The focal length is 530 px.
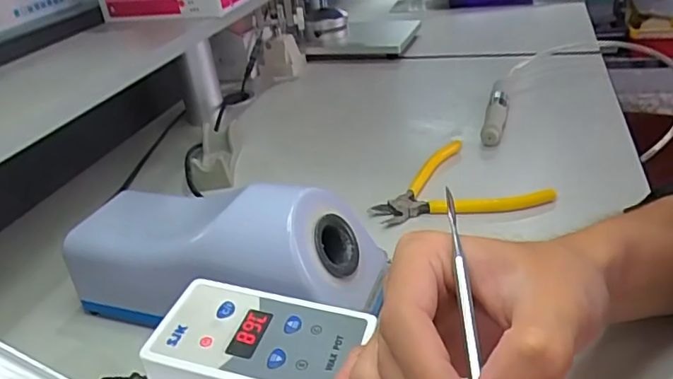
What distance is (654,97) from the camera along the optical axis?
2.350m

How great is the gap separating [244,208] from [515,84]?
45.9 cm

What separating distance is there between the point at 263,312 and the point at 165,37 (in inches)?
18.63

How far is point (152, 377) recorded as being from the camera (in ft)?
0.873

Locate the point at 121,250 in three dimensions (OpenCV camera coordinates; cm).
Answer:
(-14.3, 4.1, 35.6)

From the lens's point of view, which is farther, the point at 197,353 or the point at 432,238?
the point at 197,353

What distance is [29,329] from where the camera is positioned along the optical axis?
0.396 metres

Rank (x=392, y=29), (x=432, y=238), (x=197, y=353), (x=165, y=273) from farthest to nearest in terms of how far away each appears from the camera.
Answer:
1. (x=392, y=29)
2. (x=165, y=273)
3. (x=197, y=353)
4. (x=432, y=238)

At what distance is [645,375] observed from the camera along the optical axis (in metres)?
0.302

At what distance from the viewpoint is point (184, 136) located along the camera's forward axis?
65.4 centimetres

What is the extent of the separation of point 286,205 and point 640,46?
2084 mm

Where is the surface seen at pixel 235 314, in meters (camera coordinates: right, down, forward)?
(-0.054, 0.066, 0.282)

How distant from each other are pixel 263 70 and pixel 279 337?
2.225 feet

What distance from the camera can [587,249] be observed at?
0.790 ft

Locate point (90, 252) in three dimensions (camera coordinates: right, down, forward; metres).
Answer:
(-0.166, 0.042, 0.362)

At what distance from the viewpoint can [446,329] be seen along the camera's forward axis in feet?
0.763

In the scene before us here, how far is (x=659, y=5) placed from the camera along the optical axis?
6.333 ft

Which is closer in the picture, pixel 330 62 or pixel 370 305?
pixel 370 305

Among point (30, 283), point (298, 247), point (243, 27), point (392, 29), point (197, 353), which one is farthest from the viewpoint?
point (392, 29)

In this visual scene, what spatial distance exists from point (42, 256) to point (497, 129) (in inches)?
17.46

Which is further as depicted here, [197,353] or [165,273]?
[165,273]

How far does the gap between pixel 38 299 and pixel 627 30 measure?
2079 millimetres

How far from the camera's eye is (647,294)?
268mm
